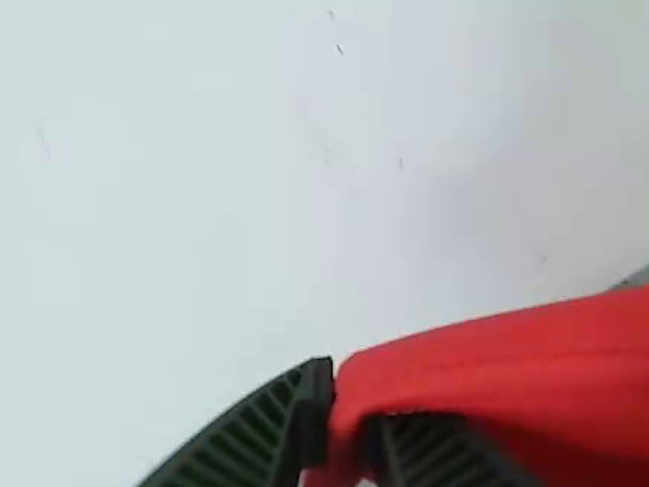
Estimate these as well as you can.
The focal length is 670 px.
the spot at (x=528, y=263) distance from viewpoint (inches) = 12.7
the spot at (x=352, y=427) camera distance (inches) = 4.6
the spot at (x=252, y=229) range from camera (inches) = 11.7
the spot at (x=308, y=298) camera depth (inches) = 12.6
